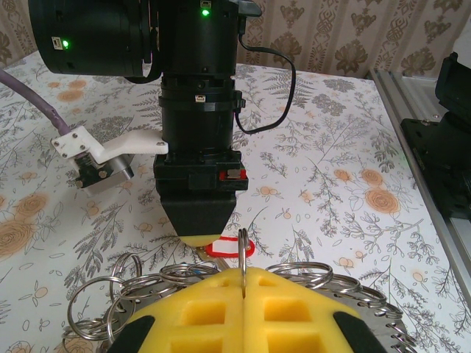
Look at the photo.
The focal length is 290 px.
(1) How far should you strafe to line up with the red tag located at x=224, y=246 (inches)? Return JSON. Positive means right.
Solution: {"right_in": -0.6}
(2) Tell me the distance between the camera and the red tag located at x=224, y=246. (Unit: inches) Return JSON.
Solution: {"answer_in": 11.1}
